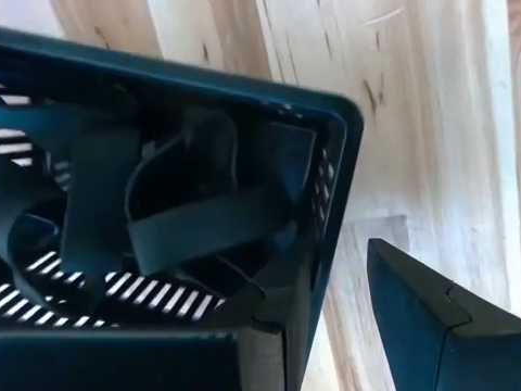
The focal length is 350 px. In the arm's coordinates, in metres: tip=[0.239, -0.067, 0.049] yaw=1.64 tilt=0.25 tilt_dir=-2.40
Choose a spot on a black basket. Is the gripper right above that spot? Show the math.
Black basket: at (149, 304)
Spot straight below the gripper: (337, 259)
Gap right in the image ≈ -0.085 m
Gap up in the image ≈ -0.033 m
Image right, in the arm's axes = (cos(yaw), sin(yaw)) = (cos(1.64), sin(1.64)) = (-0.069, 0.998)
Image up, in the arm's axes = (-sin(yaw), cos(yaw)) = (-0.998, -0.069)
Move = gap right · image right + gap up · image up = -0.085 · (-0.069, 0.998) + (-0.033) · (-0.998, -0.069) = (0.039, -0.083) m
Goal = tip + move = (0.239, -0.067) + (0.039, -0.083) = (0.278, -0.150) m
Length of the move = √(0.039² + (-0.083)²) = 0.092 m
Lined up (within 0.02 m)? 0.092 ≥ 0.02, so no
